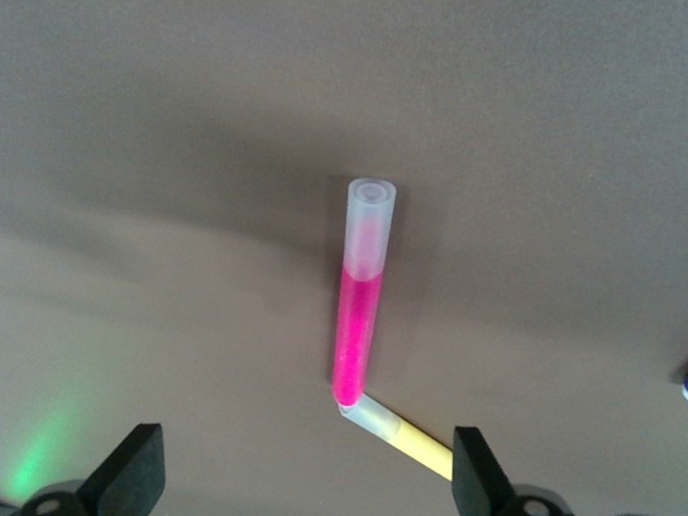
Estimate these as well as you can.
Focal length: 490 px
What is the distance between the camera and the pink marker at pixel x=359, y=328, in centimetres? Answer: around 20.4 centimetres
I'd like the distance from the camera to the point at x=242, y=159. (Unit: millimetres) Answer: around 161 millimetres
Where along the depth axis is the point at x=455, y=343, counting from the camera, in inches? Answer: around 8.6 inches
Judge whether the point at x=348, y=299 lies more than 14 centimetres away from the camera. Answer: yes
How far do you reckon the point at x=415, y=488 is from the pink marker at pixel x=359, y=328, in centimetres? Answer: around 19.2 centimetres
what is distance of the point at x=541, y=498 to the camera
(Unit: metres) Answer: around 0.105 metres
